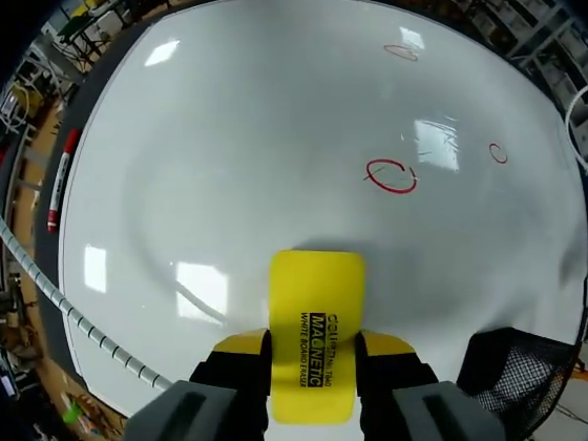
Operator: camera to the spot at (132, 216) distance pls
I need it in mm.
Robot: 152
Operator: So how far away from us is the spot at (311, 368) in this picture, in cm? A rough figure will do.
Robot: 9
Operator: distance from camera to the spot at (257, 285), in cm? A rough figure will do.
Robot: 14
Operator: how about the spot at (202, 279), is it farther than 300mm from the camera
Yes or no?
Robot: no
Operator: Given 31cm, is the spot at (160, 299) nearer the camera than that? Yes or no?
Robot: yes
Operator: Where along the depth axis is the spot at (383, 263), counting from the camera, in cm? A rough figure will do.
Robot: 14
